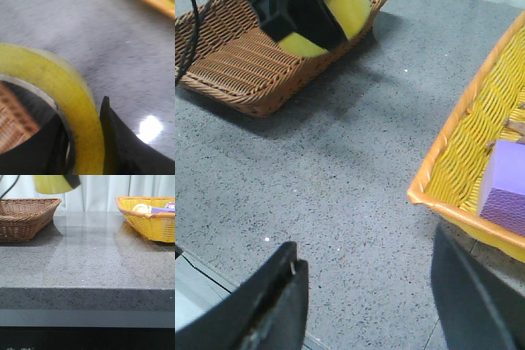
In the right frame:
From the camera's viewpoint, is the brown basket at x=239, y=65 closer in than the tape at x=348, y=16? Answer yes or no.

No.

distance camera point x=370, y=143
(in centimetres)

About 43.8 cm.

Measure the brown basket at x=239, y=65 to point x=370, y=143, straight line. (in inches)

About 9.9 in.

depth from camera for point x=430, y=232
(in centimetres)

About 35.3 cm.

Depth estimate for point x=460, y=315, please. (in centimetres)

About 8.9 cm.

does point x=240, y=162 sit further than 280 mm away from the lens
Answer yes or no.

Yes.

